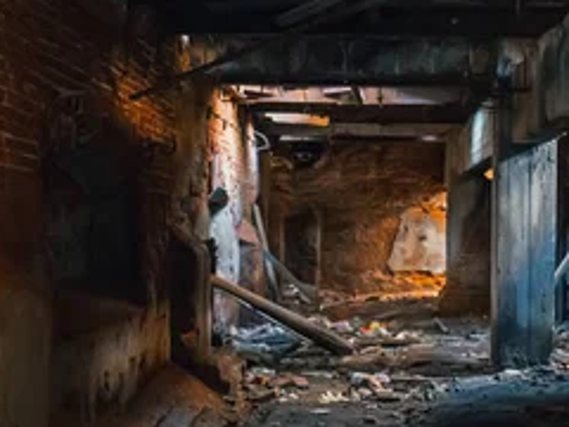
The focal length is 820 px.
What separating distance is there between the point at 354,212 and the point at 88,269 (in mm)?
12173

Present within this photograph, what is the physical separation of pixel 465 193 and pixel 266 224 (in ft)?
13.7

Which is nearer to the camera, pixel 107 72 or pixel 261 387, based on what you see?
pixel 107 72

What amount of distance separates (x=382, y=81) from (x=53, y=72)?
12.9 ft

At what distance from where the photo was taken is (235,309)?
12042mm

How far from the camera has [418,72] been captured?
7.93 metres

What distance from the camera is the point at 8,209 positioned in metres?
4.13

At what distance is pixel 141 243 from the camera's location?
21.4 feet

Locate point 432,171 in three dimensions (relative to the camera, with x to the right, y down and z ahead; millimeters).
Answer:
(3121, -871, 17015)

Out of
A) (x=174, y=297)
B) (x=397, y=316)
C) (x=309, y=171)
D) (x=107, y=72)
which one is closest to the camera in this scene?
(x=107, y=72)

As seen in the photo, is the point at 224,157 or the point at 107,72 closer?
the point at 107,72

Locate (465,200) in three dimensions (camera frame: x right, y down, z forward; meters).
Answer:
(2.96, -0.21, 13.17)

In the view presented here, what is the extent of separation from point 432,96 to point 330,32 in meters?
3.21

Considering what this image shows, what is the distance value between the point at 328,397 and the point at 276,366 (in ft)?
5.05

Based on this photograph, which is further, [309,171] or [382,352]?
[309,171]

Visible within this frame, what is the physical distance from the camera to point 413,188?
17476 millimetres

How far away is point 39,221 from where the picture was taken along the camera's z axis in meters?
4.52

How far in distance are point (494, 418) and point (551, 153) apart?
338 centimetres

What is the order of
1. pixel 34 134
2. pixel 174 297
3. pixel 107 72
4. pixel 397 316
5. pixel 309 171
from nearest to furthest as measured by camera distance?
pixel 34 134 < pixel 107 72 < pixel 174 297 < pixel 397 316 < pixel 309 171

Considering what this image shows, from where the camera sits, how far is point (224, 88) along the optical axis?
9938 millimetres

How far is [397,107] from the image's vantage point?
33.6ft

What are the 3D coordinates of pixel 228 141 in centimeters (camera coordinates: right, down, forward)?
(-68, -92, 1053)

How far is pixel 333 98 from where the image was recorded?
9942 mm
